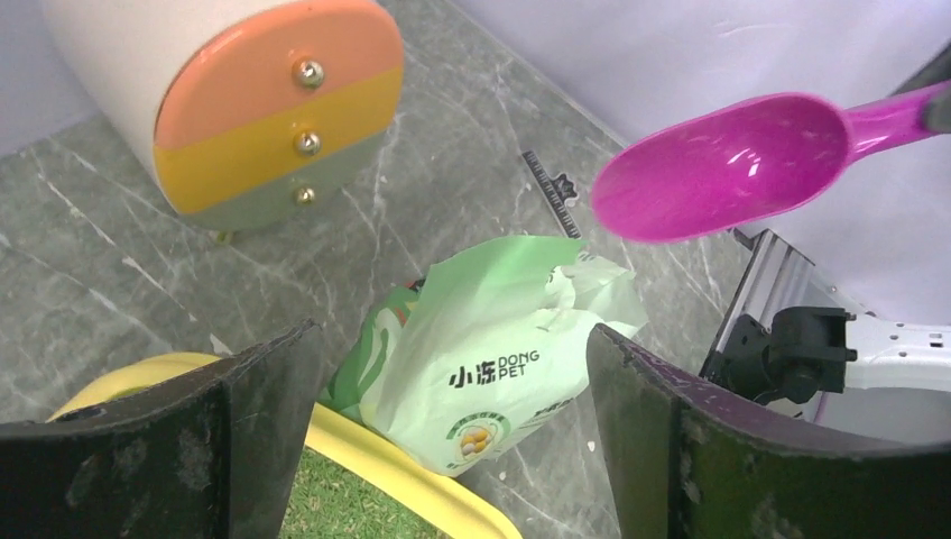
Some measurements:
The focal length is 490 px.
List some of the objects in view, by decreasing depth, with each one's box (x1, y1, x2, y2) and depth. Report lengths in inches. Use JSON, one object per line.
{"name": "black ruler", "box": [521, 150, 582, 239], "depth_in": 25.8}
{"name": "yellow litter box", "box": [50, 353, 521, 539], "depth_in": 13.4}
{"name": "green plastic bag", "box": [318, 236, 647, 476], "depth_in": 10.9}

